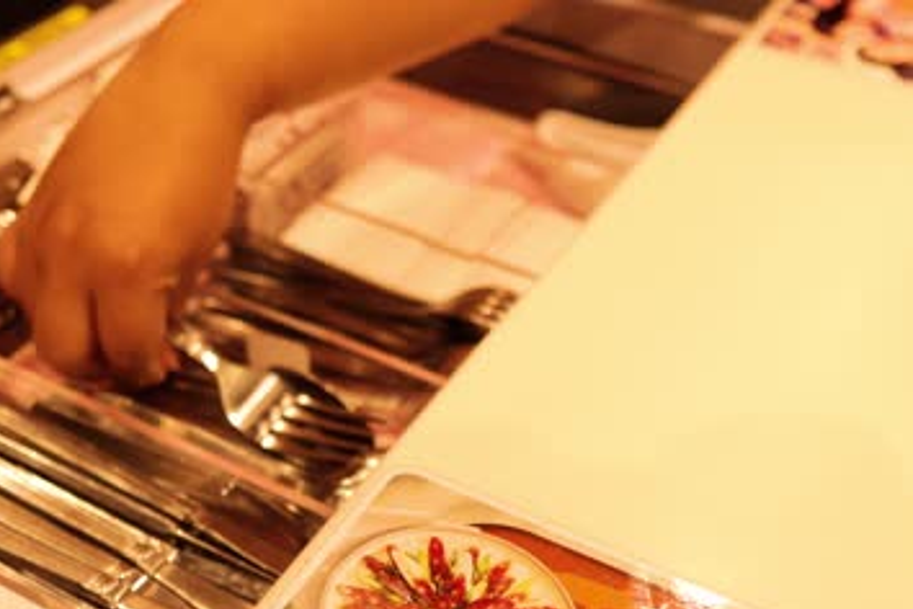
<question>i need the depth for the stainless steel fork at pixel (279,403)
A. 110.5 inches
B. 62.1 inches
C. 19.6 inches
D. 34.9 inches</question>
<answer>D</answer>
